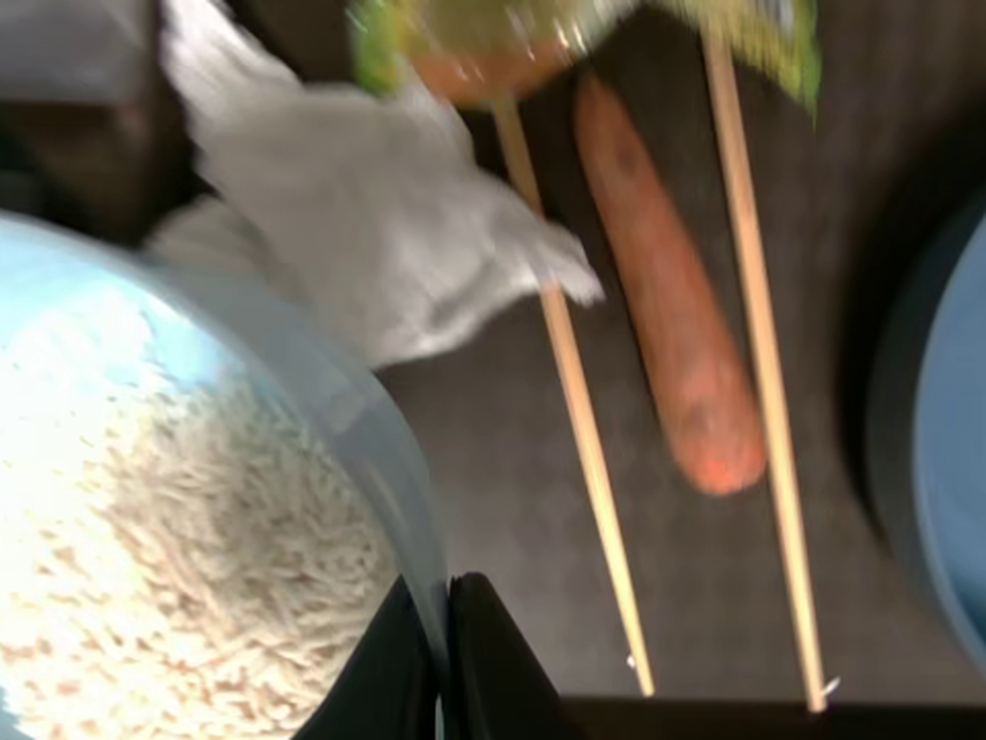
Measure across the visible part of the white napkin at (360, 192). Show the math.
Actual size ≈ 7.3 cm
Opposite edges: (303, 308), (413, 87)
Apparent size = √((413 − 303)² + (308 − 87)²) = 247 px
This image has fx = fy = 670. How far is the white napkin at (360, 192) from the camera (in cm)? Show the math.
Distance = focal length × actual size / apparent size = 670 × 7.3 / 247 = 19.8 cm
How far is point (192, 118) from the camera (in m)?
0.197
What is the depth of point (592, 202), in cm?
21.2
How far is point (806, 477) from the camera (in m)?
0.223
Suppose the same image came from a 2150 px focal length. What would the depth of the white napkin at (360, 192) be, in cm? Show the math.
Distance = focal length × actual size / apparent size = 2150 × 7.3 / 247 = 63.5 cm
